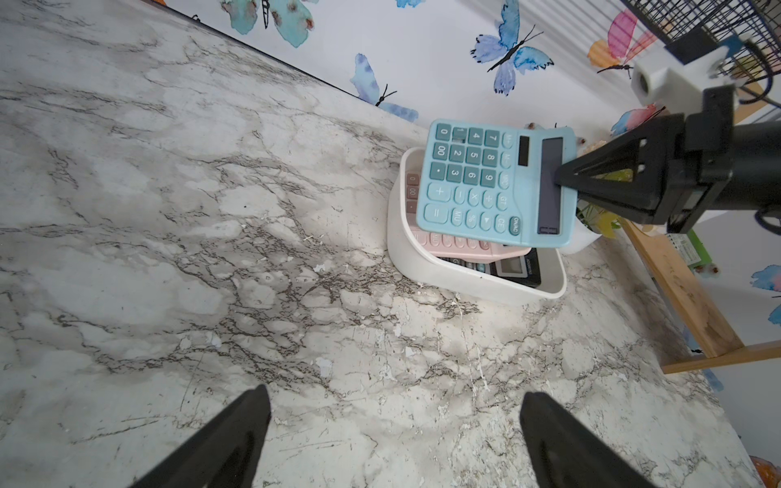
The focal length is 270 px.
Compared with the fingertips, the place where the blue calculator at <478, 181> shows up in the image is higher.
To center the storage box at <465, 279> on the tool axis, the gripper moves 8 cm right and 7 cm down.
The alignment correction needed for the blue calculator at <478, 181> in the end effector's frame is 8 cm right and 3 cm up.
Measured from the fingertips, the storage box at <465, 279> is 22 cm away.
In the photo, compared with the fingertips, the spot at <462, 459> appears lower.
